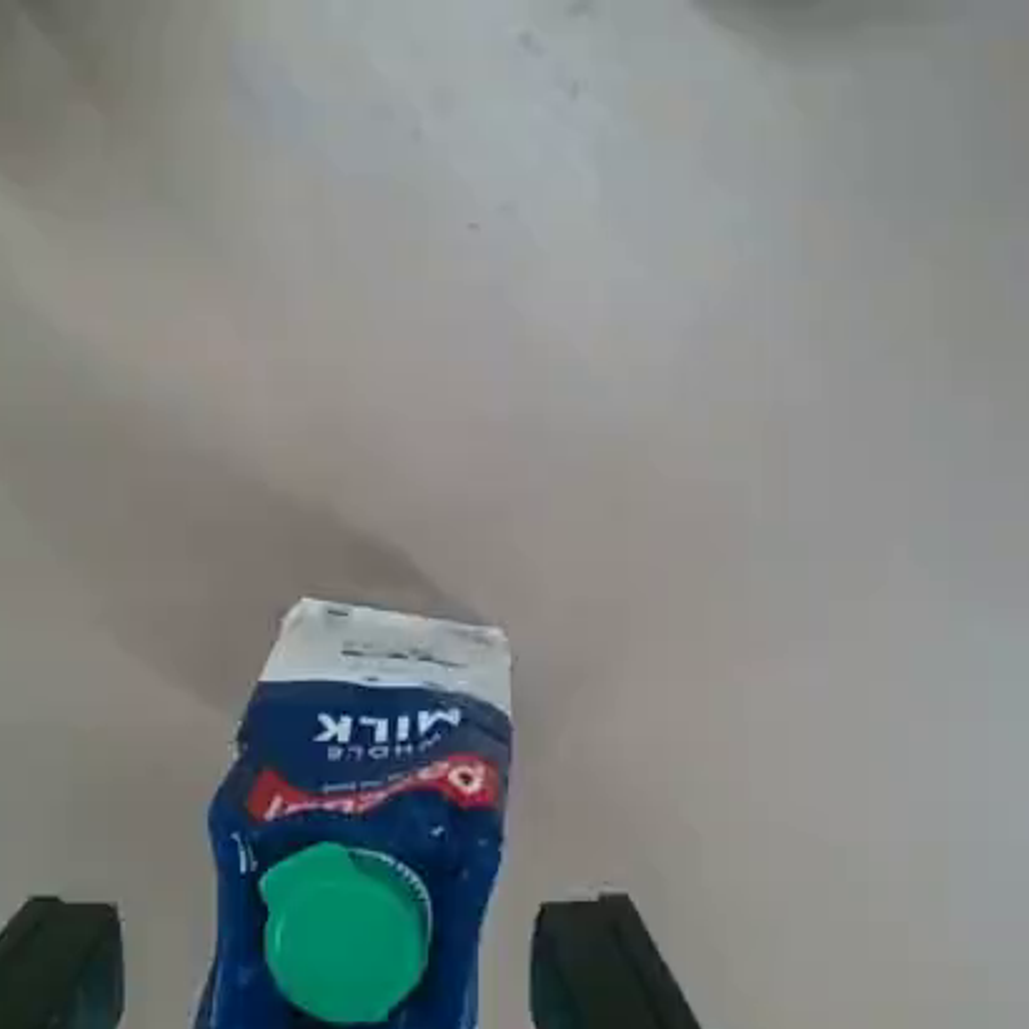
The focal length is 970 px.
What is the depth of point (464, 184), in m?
0.322
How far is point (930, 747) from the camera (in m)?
0.369
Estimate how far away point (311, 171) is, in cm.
32.4
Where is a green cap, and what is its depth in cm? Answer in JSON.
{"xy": [351, 912], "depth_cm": 18.4}
